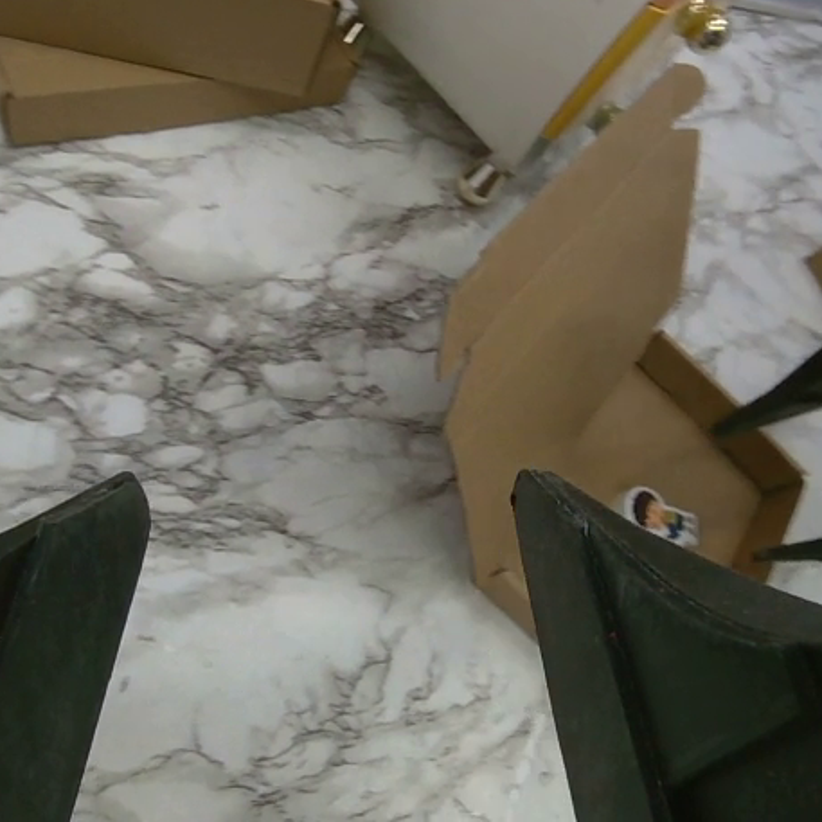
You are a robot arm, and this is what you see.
**Suppose I mirror this picture across its horizontal axis. Would the box at <576, 391> then appear on the right or left?**
right

**If the box at <576, 391> were slid sideways to the nearer side edge of the photo, which edge would it reach, left or right?**
right

